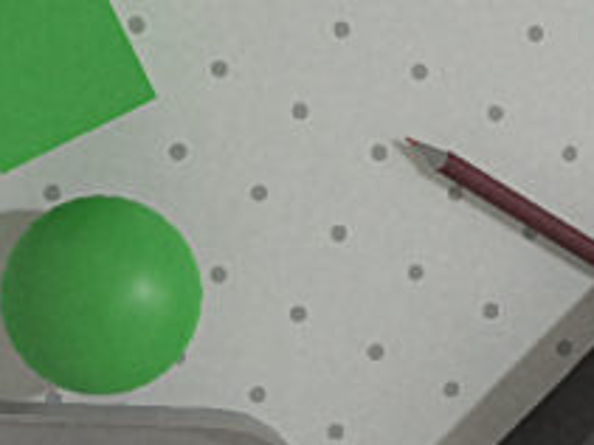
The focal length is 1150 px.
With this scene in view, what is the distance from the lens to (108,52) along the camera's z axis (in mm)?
355

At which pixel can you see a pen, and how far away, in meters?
(522,209), 0.433 meters

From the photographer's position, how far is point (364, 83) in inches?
16.80

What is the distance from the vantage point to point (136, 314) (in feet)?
1.152

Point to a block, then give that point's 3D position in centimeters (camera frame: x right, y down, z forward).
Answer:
(38, 54), at (-8.0, -5.1, 35.0)

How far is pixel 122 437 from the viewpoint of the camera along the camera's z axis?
416 mm

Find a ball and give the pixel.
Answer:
(99,294)
